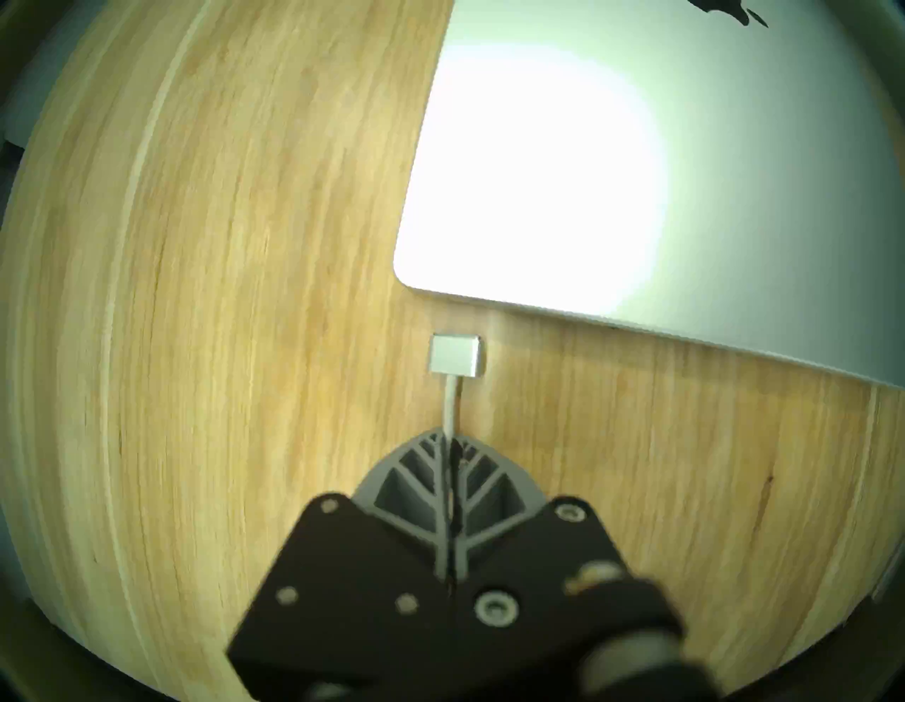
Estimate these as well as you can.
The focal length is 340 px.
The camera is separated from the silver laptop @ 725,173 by 9.6 centimeters.
